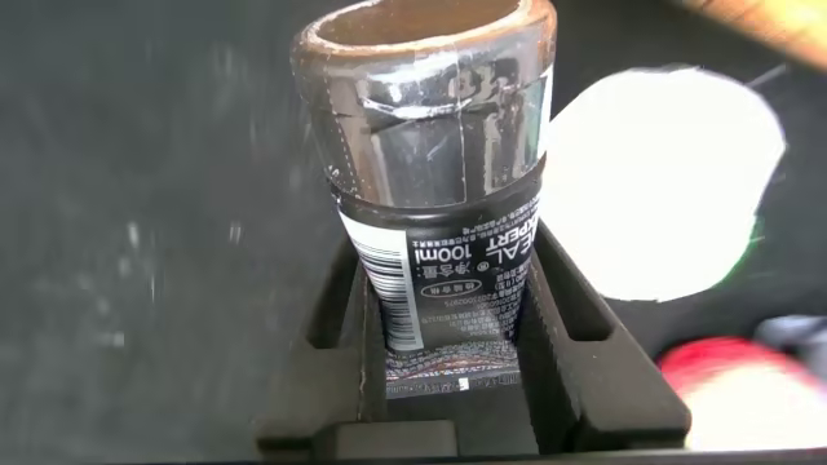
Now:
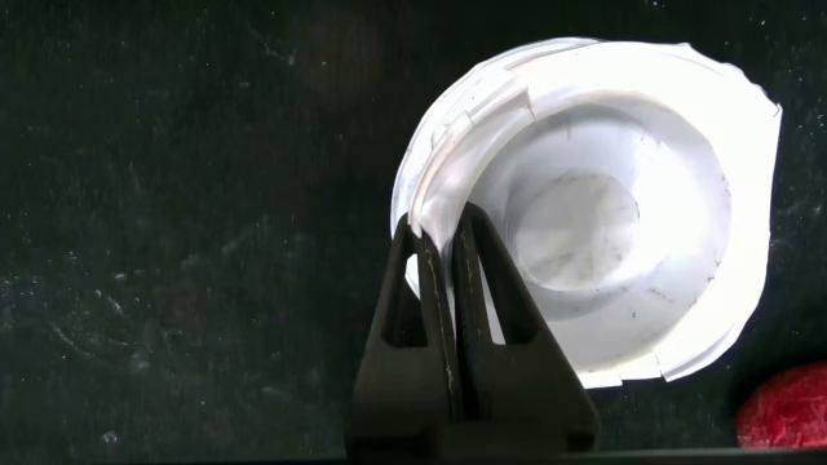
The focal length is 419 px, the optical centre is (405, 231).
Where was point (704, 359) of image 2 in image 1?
[669, 285]
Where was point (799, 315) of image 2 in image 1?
[703, 302]
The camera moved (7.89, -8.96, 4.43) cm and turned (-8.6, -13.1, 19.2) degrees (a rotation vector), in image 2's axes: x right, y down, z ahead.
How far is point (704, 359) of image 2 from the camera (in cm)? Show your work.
Same point in image 1: (669, 285)
Lens distortion: small
Corrected for the turn = (669, 285) rotated by (8.6, 13.1, -19.2) degrees = (823, 100)
Disparity in y = 100 - 359 = -259 px
Pixels from centre = 100 - 231 = -131 px
Depth = (focal length * move down - pixels from centre * move ahead) / disparity = (419 * (-8.96) - (-131) * 4.43) / (-259) = (-3754.24 - (-580.33)) / (-259) = -3173.91 / (-259) = 12.3 cm
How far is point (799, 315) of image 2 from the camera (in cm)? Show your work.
Same point in image 1: (703, 302)
Lens distortion: small
Corrected for the turn = (703, 302) rotated by (8.6, 13.1, -19.2) degrees = (877, 104)
Disparity in y = 104 - 315 = -211 px
Pixels from centre = 104 - 231 = -127 px
Depth = (focal length * move down - pixels from centre * move ahead) / disparity = (419 * (-8.96) - (-127) * 4.43) / (-211) = (-3754.24 - (-562.61)) / (-211) = -3191.63 / (-211) = 15.1 cm
